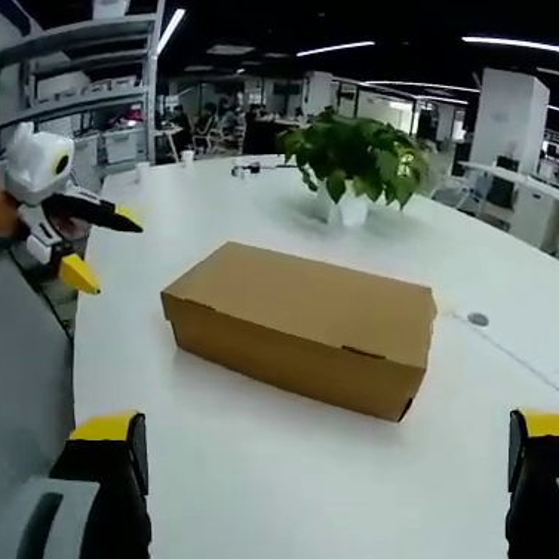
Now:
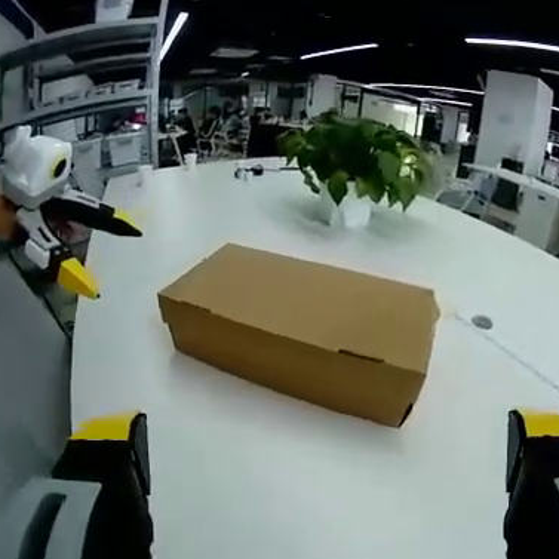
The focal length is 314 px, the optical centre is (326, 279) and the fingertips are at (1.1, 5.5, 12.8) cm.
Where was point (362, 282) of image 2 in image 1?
[361, 280]
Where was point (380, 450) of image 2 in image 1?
[380, 445]
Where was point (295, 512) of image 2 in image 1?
[300, 507]
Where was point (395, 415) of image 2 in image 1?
[395, 410]
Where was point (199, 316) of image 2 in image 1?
[203, 314]
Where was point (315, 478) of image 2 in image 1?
[318, 473]
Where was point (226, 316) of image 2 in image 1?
[230, 314]
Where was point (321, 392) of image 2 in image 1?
[323, 388]
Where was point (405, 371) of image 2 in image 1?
[406, 367]
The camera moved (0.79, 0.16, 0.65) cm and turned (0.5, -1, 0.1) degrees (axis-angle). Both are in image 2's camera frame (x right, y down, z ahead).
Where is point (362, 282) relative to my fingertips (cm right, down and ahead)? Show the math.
Match in image 1: (361, 280)
Lens distortion: small
With the camera's turn undone = (361, 280) rotated by (-0.5, 1, -0.1) degrees = (367, 283)
Shift in x = 367 - 362 = 5 px, too small to triangulate
Depth by eye ~ 37.9 cm
Right of the camera = (x - centre x) * depth / focal length = (362 - 326) * 37.9 / 314 = 4.3 cm
Down from the camera = (y - centre y) * depth / focal length = (282 - 279) * 37.9 / 314 = 0.4 cm
From the fingertips = (right, down, depth) - fingertips = (4.3, 0.4, 37.9) - (1.1, 5.5, 12.8) = (3.2, -5.1, 25.1) cm
Is that point where the fingertips would close? no
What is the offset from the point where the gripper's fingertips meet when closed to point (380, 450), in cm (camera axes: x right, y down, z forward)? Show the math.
Match in image 1: (380, 445)
Lens distortion: too large to triangulate
Depth by eye ~ 27.6 cm
Right of the camera ~ 5.4 cm
Down from the camera ~ 17.0 cm
From the fingertips = (right, down, depth) - fingertips = (5.4, 17.0, 27.6) - (1.1, 5.5, 12.8) = (4.3, 11.5, 14.8) cm
Is that point where the fingertips would close? no
